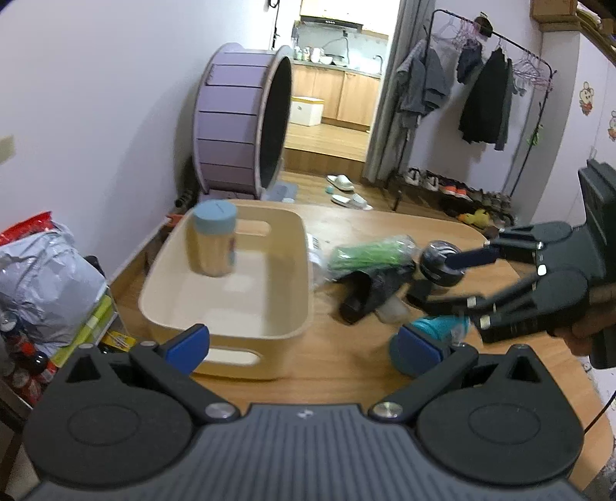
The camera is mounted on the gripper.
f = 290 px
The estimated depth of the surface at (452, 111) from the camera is 1.74m.
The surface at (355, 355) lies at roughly 0.27m from the camera.
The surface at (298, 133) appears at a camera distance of 2.66m.
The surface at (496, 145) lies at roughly 1.42m from the camera.
